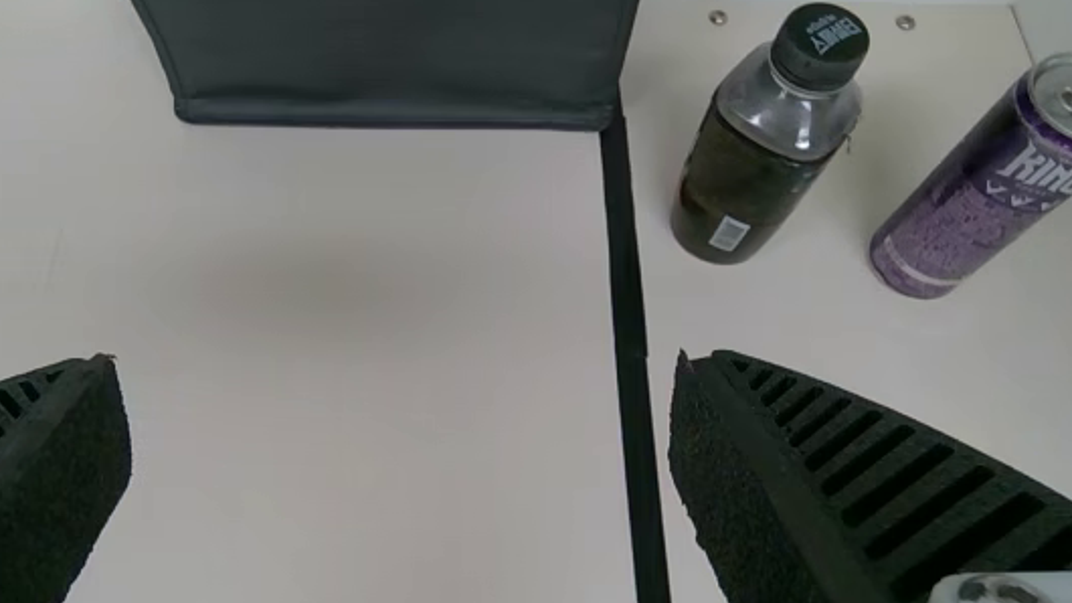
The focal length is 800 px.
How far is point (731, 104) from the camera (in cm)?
40.0
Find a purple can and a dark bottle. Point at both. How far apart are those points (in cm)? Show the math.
Purple can: at (992, 185), depth: about 39.6 cm
Dark bottle: at (765, 144), depth: about 39.5 cm
Difference across the image: about 11.7 cm
Depth difference = 39.6 - 39.5 = 0.1 cm
Total distance = sqrt(difference across the image^2 + depth difference^2) = sqrt(11.7^2 + 0.1^2) = 11.7 cm
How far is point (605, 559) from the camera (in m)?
0.423
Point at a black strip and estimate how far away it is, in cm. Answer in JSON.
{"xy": [636, 328], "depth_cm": 48.1}
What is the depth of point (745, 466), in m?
0.089
